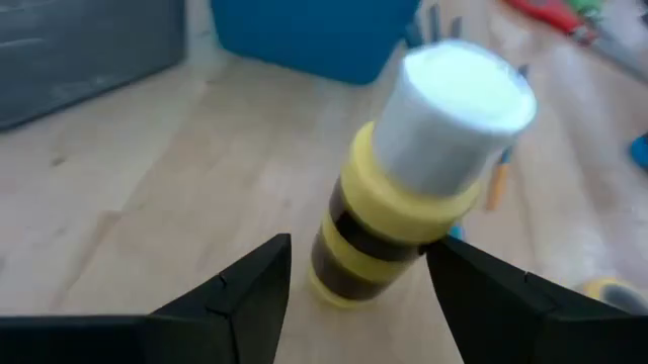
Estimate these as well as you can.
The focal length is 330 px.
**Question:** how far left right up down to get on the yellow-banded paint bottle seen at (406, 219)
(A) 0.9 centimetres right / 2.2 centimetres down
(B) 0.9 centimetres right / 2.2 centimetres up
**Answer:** B

